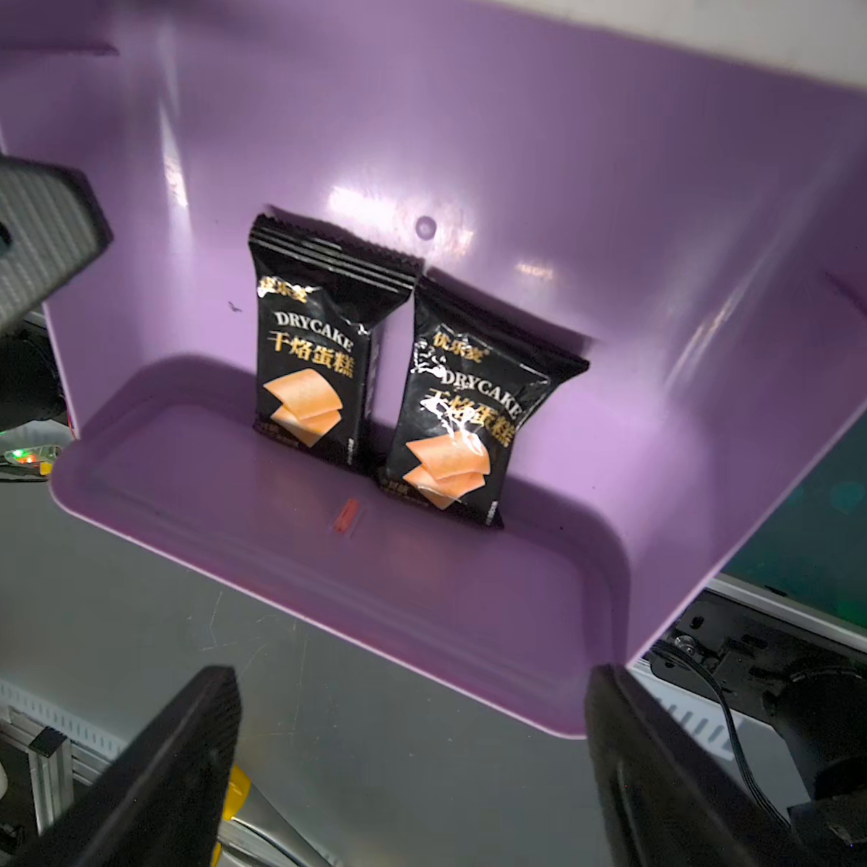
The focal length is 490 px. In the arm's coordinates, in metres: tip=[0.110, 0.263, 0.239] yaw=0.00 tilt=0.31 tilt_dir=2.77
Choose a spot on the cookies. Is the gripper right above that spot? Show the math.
Cookies: pixel (466, 422)
Going straight down, the gripper lands at: (482, 462)
Offset right in the picture ≈ -0.007 m
Offset up in the picture ≈ 0.017 m
Picture right, in the arm's axes = (cos(yaw), sin(yaw)) = (cos(0.00), sin(0.00)) = (1.000, 0.000)
Picture up, in the arm's axes = (-sin(yaw), cos(yaw)) = (0.000, 1.000)
Move = offset right × picture right + offset up × picture up = -0.007 × (1.000, 0.000) + 0.017 × (0.000, 1.000) = (-0.007, 0.017) m
Goal = tip + move = (0.110, 0.263) + (-0.007, 0.017) = (0.103, 0.280) m
Distance to move = √((-0.007)² + 0.017²) = 0.018 m
Lined up (within 0.02 m)? 0.018 < 0.02, so yes
